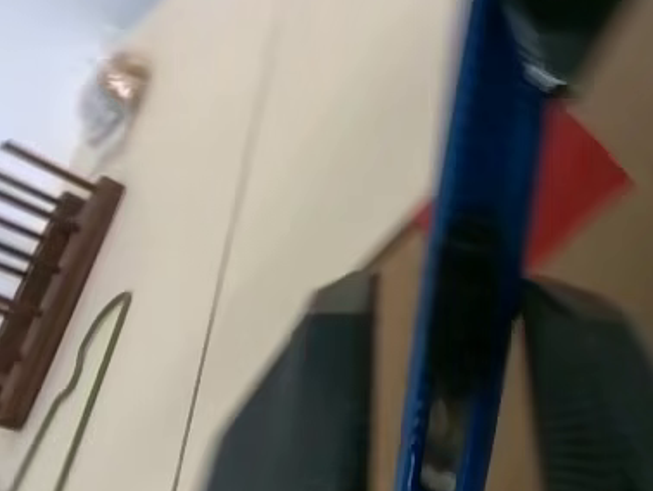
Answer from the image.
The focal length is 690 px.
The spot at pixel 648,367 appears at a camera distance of 2.8 in.
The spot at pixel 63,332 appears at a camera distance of 22.5 in.
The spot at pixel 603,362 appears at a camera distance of 2.9 in.
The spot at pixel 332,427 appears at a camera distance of 2.6 in.
